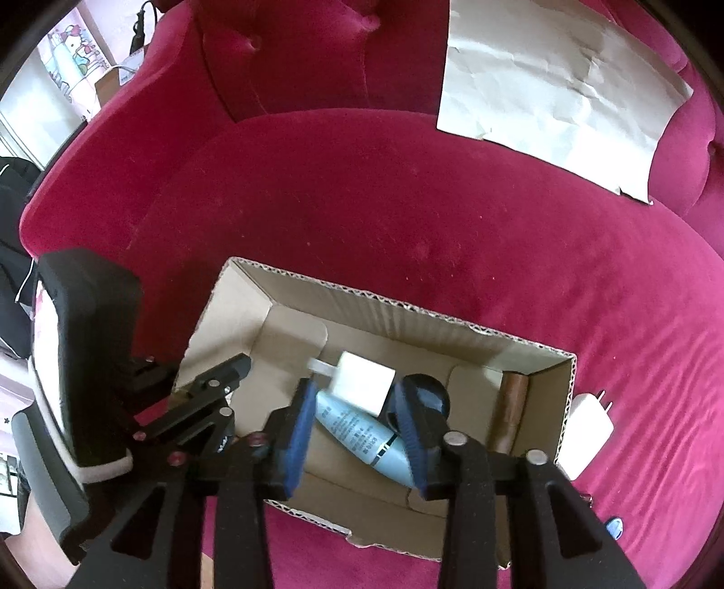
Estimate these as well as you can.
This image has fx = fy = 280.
Quick one: depth of the point at (489,397), in centimetres? A rough figure will do.
17 cm
Quick one: depth of the point at (385,395), in centimetres? A rough figure will do.
16 cm
Quick one: depth of the point at (386,474), in centimetres? A rough figure will do.
14 cm
Quick one: depth of the point at (284,470), in centimetres? A rough figure will do.
7 cm
Quick one: depth of the point at (448,339), in centimetres? A rough figure will do.
15 cm
Quick one: depth of the point at (470,325), in centimetres? A rough figure will do.
12 cm
how far is it the point at (298,122) to the point at (448,339)
(Unit: centimetres) A rough figure will do.
34 cm
